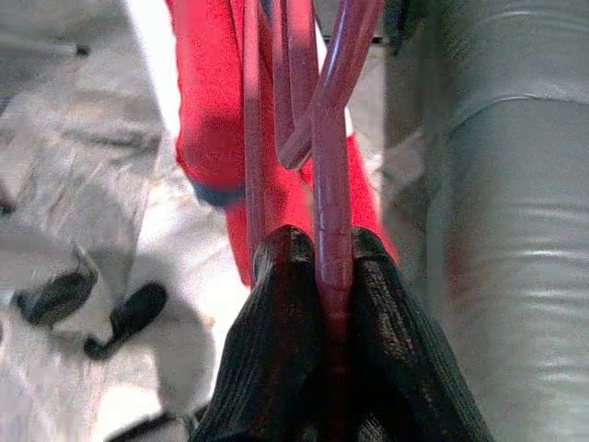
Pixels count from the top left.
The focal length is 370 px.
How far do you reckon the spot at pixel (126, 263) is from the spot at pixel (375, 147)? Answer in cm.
59.5 centimeters.

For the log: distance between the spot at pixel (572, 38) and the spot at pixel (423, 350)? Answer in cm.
59.5 centimeters.

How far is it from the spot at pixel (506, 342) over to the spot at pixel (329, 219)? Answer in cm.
38.4 centimeters.

